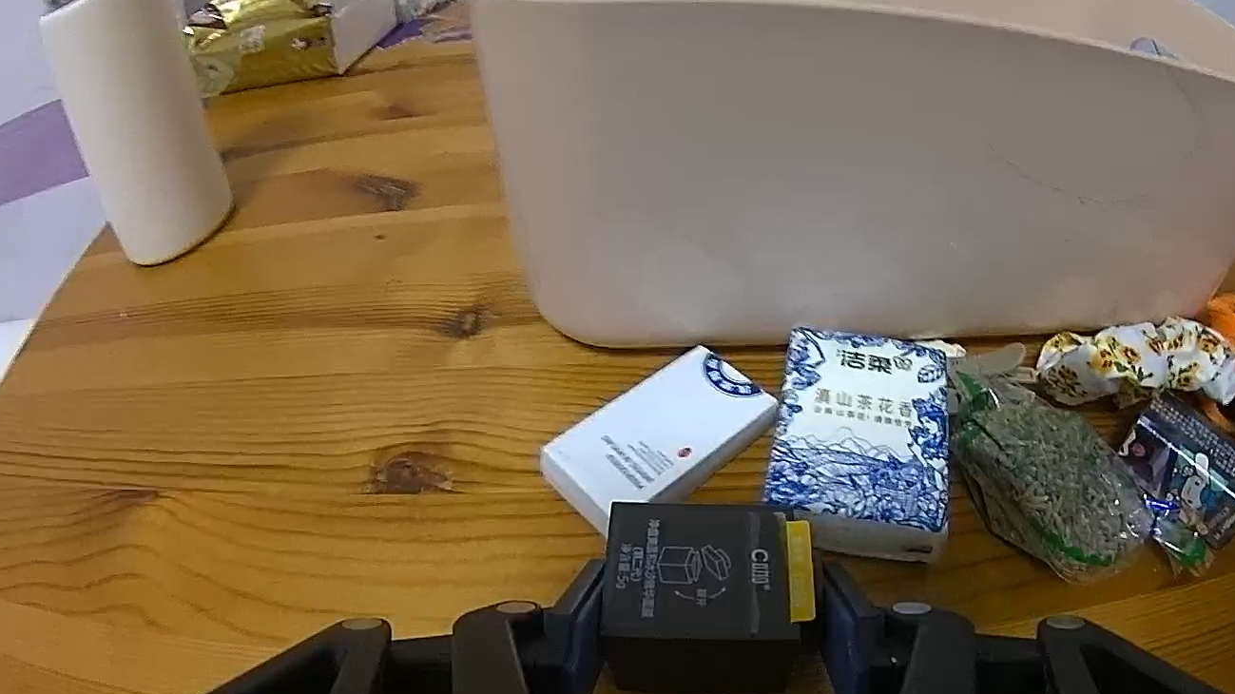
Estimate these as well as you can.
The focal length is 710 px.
1. Whats the length of the white box at (657, 434)
approximately 6.1 cm
2. Say how far the wooden table at (240, 377) is from the white box at (657, 434).
approximately 15.5 cm
3. The gold packet at (258, 31) is how far from the small black box at (705, 594)?
approximately 47.0 cm
4. For my depth test, please say which of the gold packet at (258, 31) and the large beige bin at (812, 164) is the farther object.
the gold packet
5. distance the blue-patterned tissue pack at (860, 443) and the floral cloth at (1145, 355)
approximately 9.4 cm
6. distance from the large beige bin at (812, 164) to the dark foil sachet at (1198, 479)?
approximately 14.8 cm
